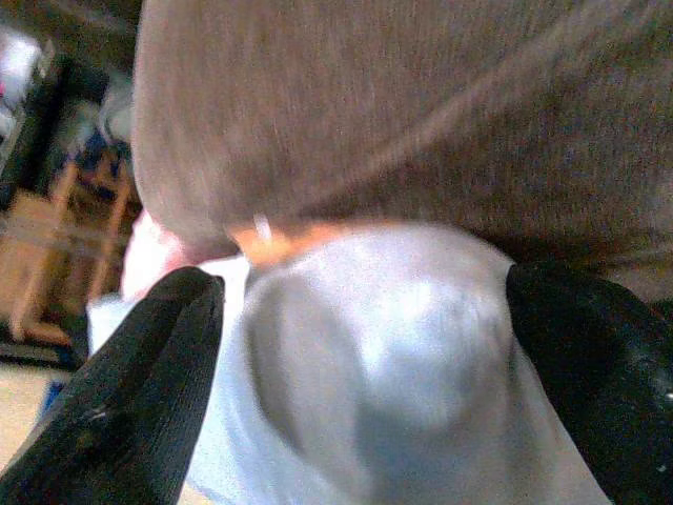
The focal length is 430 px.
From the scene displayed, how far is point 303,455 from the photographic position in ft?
0.288

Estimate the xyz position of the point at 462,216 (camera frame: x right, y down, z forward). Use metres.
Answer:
(0.033, -0.008, 0.114)

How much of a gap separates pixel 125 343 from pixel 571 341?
8.0 cm

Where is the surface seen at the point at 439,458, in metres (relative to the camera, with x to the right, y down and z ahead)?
(0.021, 0.044, 0.087)

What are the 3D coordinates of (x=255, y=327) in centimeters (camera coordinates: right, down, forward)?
(-1.9, 1.8, 9.5)

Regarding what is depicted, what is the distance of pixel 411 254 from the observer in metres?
0.096

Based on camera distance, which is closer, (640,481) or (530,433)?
(640,481)

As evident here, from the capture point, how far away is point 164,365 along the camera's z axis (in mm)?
68

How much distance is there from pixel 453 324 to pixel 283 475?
4.8 cm

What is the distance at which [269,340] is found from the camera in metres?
0.094

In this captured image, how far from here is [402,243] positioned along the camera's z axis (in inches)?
3.88

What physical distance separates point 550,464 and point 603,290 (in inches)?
1.64

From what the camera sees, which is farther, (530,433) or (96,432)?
(530,433)

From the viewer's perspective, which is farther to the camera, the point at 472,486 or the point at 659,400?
the point at 472,486

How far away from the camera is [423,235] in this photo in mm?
110

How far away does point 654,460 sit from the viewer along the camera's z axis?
6.3 centimetres

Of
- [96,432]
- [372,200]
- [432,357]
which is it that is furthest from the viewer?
[372,200]

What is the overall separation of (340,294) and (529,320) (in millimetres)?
41

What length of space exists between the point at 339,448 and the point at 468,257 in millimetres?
50

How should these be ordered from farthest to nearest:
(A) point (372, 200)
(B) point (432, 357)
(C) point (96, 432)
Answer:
(A) point (372, 200) > (B) point (432, 357) > (C) point (96, 432)

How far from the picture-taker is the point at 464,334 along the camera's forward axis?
0.282ft

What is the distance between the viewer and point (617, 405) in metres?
0.069

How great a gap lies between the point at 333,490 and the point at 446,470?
0.024 meters
